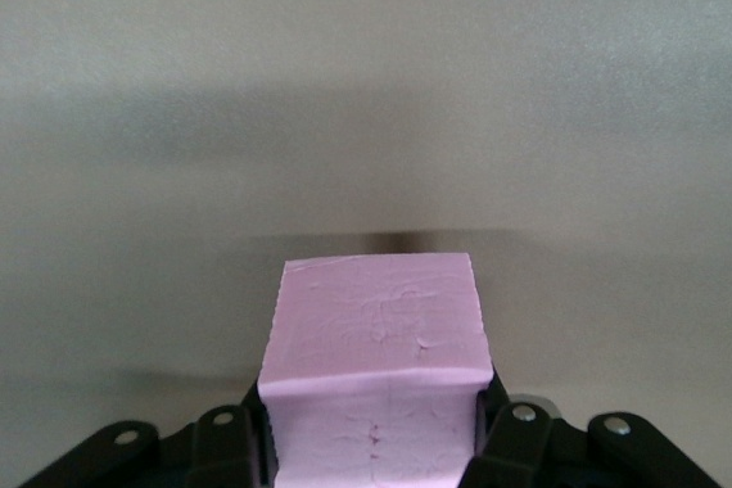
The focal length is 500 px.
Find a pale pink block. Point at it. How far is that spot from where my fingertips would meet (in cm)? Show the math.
Where the fingertips would meet: at (381, 366), depth ≈ 16.4 cm
Pale pink block: at (378, 360), depth ≈ 13.2 cm
Ahead = object depth − fingertip depth = 13.2 − 16.4 = -3.2 cm
Right of the fingertips ≈ 0.1 cm
Down from the fingertips ≈ -1.3 cm
Straight-line distance = √(ahead² + right² + down²) = √((-3.2)² + 0.1² + (-1.3)²) = 3.5 cm
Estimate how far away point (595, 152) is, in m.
0.20
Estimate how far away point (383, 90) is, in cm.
20.3
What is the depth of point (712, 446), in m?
0.23
